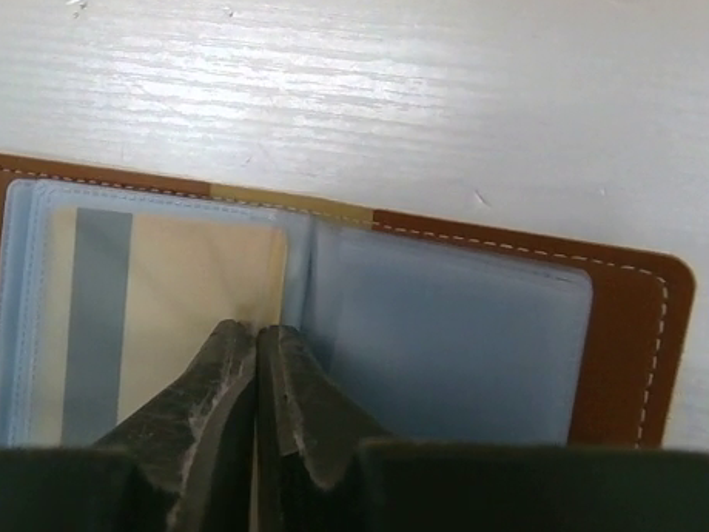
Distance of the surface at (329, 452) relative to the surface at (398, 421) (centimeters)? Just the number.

8

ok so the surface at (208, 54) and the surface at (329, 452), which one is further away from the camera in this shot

surface at (208, 54)

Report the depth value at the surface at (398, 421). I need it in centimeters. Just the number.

16

